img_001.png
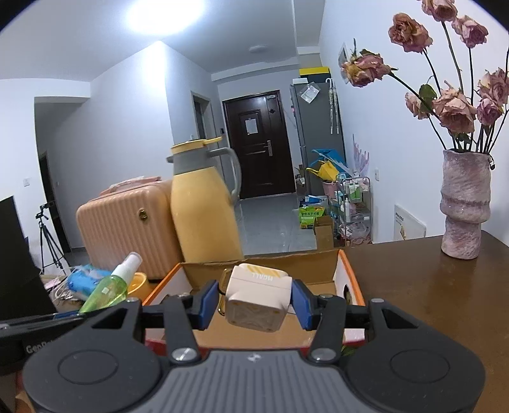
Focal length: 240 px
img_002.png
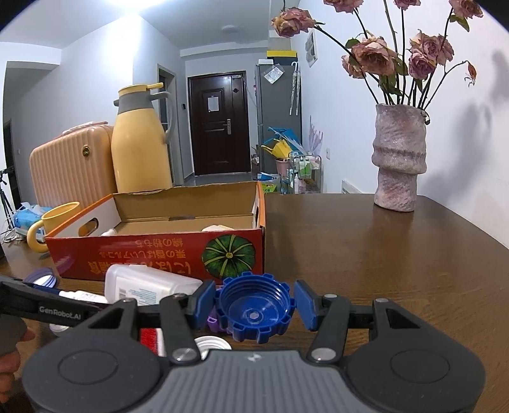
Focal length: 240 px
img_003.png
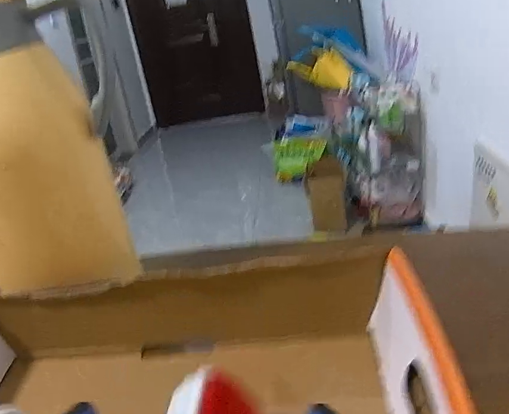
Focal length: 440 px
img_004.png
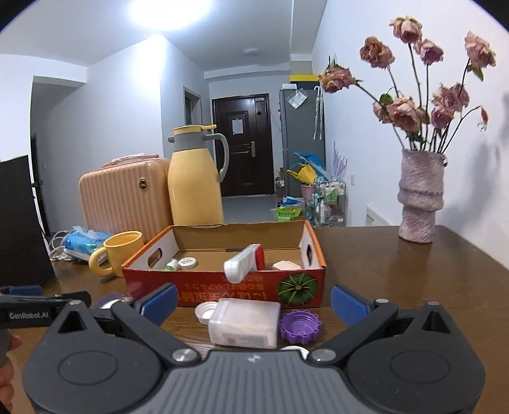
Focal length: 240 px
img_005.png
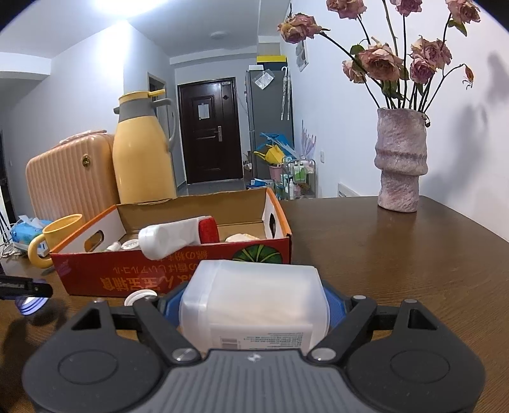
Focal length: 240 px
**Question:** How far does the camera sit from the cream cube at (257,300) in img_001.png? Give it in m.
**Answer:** 0.13 meters

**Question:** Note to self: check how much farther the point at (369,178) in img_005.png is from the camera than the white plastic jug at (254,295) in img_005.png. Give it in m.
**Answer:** 0.94 meters

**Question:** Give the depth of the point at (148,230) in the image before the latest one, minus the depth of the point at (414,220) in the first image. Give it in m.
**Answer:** -0.43 meters

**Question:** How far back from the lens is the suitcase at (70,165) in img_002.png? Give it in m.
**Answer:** 0.44 meters

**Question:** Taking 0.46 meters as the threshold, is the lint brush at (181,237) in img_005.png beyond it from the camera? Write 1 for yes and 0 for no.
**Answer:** 0

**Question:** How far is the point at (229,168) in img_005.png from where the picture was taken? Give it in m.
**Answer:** 4.59 meters

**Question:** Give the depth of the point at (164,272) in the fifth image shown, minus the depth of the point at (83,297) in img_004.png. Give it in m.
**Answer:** 0.07 meters

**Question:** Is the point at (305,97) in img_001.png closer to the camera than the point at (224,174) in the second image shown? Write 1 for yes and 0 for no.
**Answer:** 1

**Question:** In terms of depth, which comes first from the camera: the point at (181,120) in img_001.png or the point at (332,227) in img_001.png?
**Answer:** the point at (332,227) in img_001.png

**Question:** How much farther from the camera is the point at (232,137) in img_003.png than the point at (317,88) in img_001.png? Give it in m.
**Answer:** 1.48 meters

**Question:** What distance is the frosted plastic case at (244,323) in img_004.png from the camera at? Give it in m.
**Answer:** 0.26 meters

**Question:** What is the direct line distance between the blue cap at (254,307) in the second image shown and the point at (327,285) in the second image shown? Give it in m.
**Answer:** 0.15 meters

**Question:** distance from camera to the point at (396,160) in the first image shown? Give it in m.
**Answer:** 1.21 meters

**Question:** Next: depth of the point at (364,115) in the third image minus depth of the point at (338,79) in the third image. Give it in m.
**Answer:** -0.37 meters

